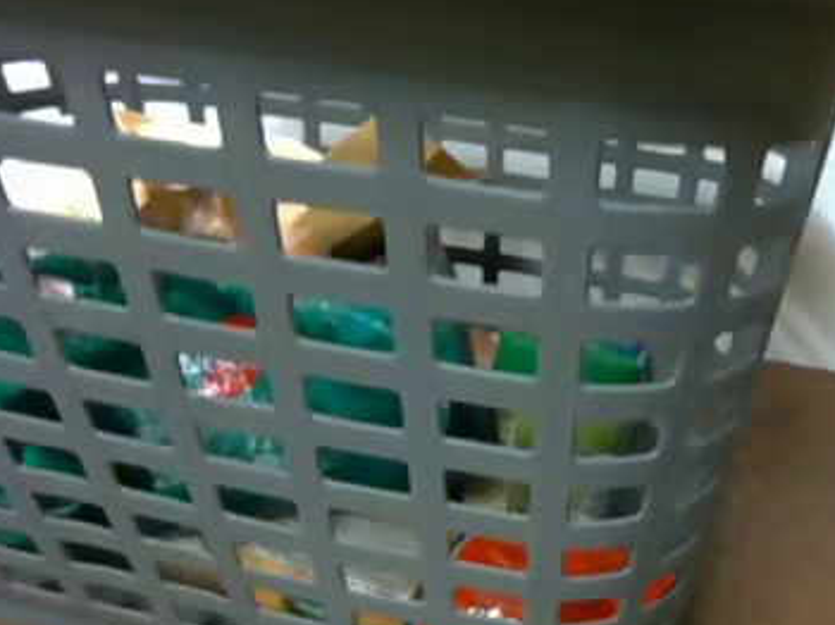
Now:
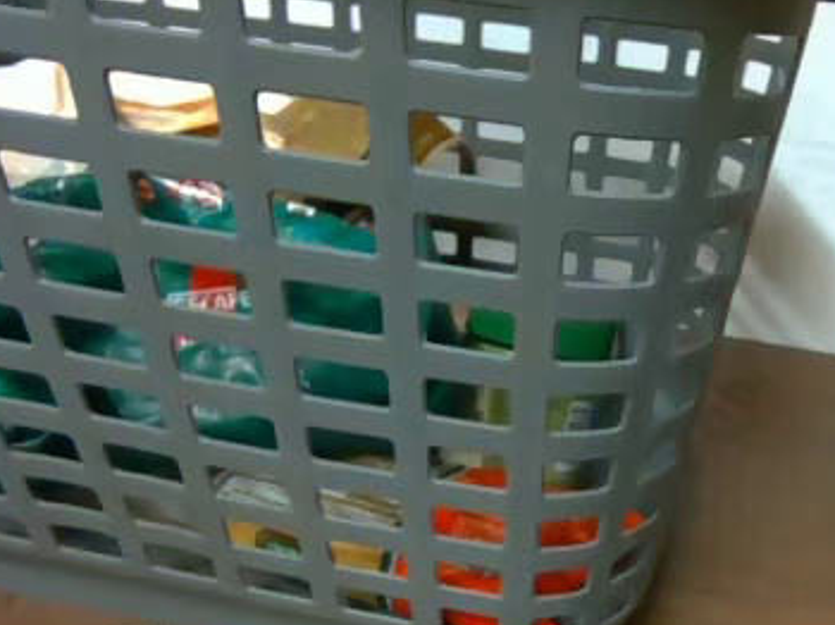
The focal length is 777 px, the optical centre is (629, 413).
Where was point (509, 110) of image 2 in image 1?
[528, 228]
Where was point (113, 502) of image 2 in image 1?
[143, 566]
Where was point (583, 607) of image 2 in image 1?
out of view
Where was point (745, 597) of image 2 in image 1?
out of view
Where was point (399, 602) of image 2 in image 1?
out of view
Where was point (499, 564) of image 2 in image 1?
out of view
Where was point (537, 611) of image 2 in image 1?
out of view
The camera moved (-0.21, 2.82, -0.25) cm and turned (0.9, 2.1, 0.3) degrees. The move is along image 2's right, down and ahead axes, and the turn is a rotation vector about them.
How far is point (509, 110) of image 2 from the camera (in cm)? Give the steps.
Match in image 1: (528, 228)
Lens distortion: small
Without the rotation = (528, 228) rotated by (-0.9, -2.1, -0.3) degrees = (498, 240)
Parallax in y = 240 − 110 = 130 px
Pixels from centre = 240 − 413 = -173 px
Depth = (focal length × move down − pixels from centre × move ahead) / parallax = (777 × 2.82 − (-173) × (-0.25)) / 130 = (2191.14 − 43.25) / 130 = 2147.89 / 130 = 16.5 cm
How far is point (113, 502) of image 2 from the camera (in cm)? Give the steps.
Match in image 1: (143, 566)
Lens distortion: small
Without the rotation = (143, 566) rotated by (-0.9, -2.1, -0.3) degrees = (102, 585)
Parallax in y = 585 − 502 = 83 px
Pixels from centre = 585 − 413 = 172 px
Depth = (focal length × move down − pixels from centre × move ahead) / parallax = (777 × 2.82 − 172 × (-0.25)) / 83 = (2191.14 − (-43)) / 83 = 2234.14 / 83 = 26.9 cm
